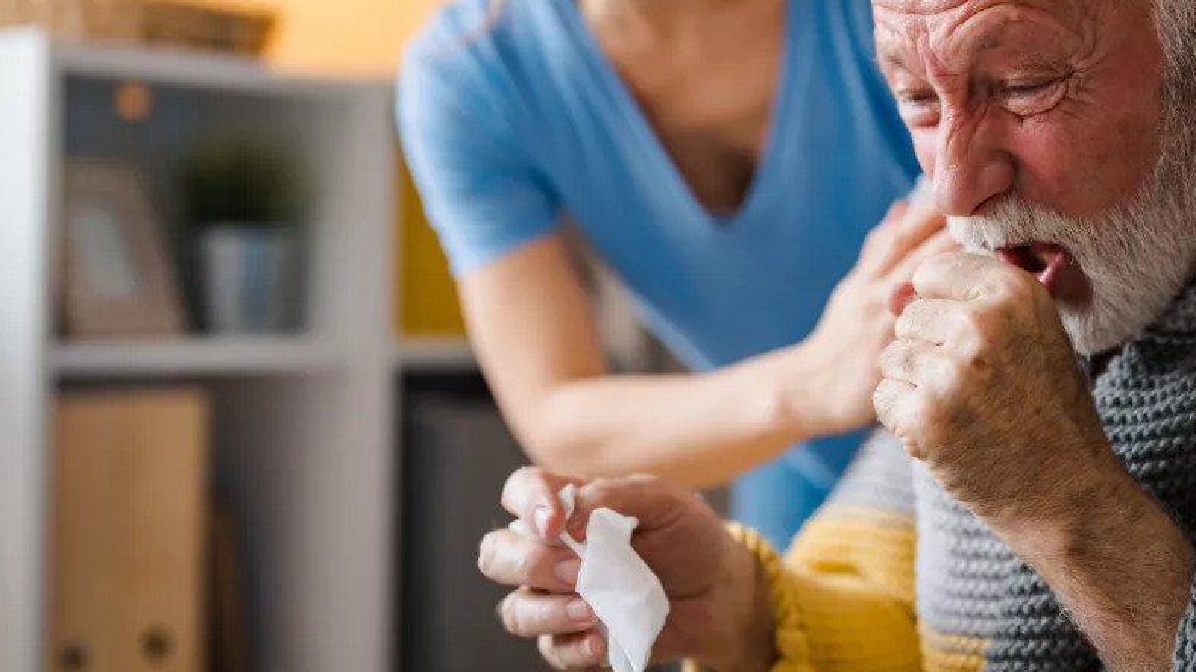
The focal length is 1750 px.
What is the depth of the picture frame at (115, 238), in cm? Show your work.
Opposite edges: (119, 162), (119, 339)
True span ~ 25.9 cm
Span in the image = 339 - 162 = 177 px
Depth = focal length * true span / span in the image = 1750 * 25.9 / 177 = 256.1 cm
